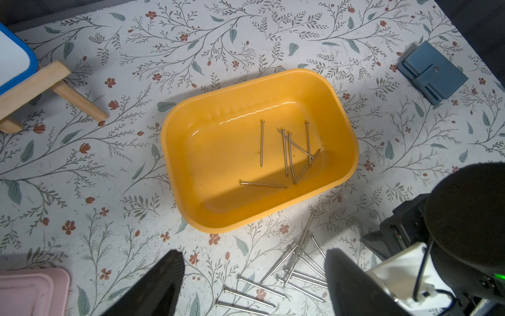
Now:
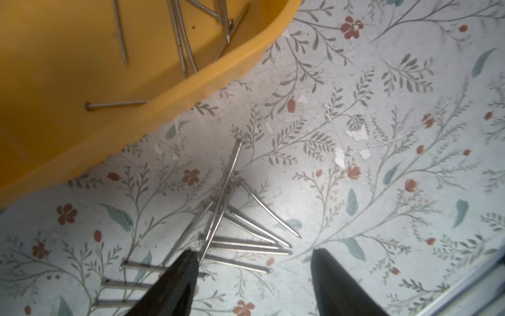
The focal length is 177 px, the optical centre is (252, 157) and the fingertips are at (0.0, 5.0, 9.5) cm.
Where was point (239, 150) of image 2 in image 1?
[312, 218]
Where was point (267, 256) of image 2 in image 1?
[323, 290]
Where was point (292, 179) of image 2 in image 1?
[339, 241]
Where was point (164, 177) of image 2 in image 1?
[269, 226]
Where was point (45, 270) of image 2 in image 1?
[193, 272]
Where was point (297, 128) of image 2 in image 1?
[342, 211]
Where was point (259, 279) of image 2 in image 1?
[317, 307]
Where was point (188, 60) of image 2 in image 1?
[290, 169]
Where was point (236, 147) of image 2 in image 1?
[310, 216]
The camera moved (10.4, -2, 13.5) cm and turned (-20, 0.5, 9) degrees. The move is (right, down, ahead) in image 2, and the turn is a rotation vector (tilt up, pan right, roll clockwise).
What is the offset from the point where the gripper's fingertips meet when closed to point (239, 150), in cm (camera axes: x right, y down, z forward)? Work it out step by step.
In image 1: (312, 218)
Lens distortion: small
Corrected for the turn = (312, 218) rotated by (20, -0.5, -9) degrees = (311, 145)
Disparity in x = 311 - 239 = 72 px
Pixels from centre = 311 - 252 = 59 px
Depth = (focal length * move right - pixels from centre * move ahead) / disparity = (177 * 10.4 - 59 * 13.5) / 72 = (1840.8 - 796.5) / 72 = 1044.3 / 72 = 14.5 cm
Right of the camera = (x - centre x) * depth / focal length = (239 - 252) * 14.5 / 177 = -1.1 cm
Down from the camera = (y - centre y) * depth / focal length = (150 - 157) * 14.5 / 177 = -0.6 cm
Offset = (right, down, depth) - fingertips = (-1.1, -0.6, 14.5) - (0.0, 5.0, 9.5) = (-1.1, -5.6, 5.0) cm
Would the fingertips close on that exact spot? no
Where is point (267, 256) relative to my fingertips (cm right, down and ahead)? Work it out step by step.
In image 1: (323, 290)
Lens distortion: small
Corrected for the turn = (323, 290) rotated by (20, -0.5, -9) degrees = (323, 201)
Disparity in x = 323 - 267 = 56 px
Pixels from centre = 323 - 252 = 71 px
Depth = (focal length * move right - pixels from centre * move ahead) / disparity = (177 * 10.4 - 71 * 13.5) / 56 = (1840.8 - 958.5) / 56 = 882.3 / 56 = 15.8 cm
Right of the camera ≈ 1.3 cm
Down from the camera ≈ 8.2 cm
Offset = (right, down, depth) - fingertips = (1.3, 8.2, 15.8) - (0.0, 5.0, 9.5) = (1.3, 3.2, 6.3) cm
Would the fingertips close on that exact spot? no
